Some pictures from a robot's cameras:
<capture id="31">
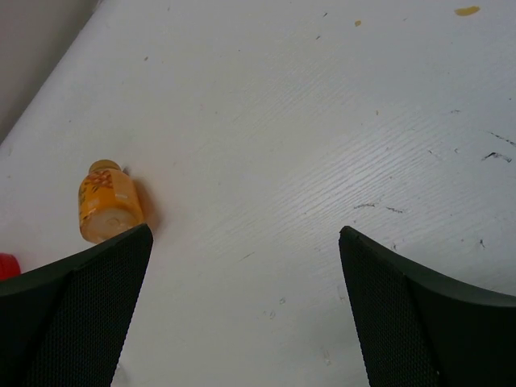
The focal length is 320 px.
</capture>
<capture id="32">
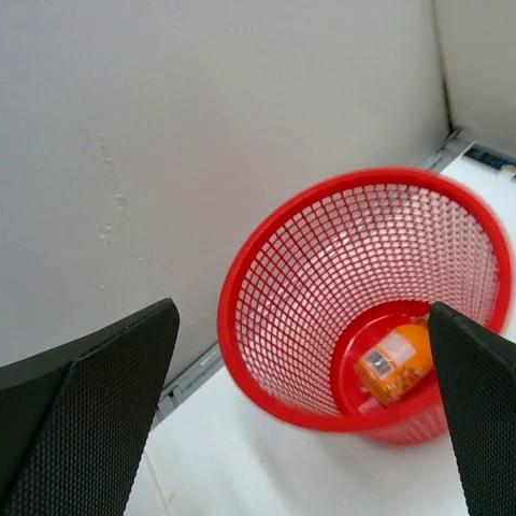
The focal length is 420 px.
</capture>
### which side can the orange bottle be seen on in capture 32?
Right

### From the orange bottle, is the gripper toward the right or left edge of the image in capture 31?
Right

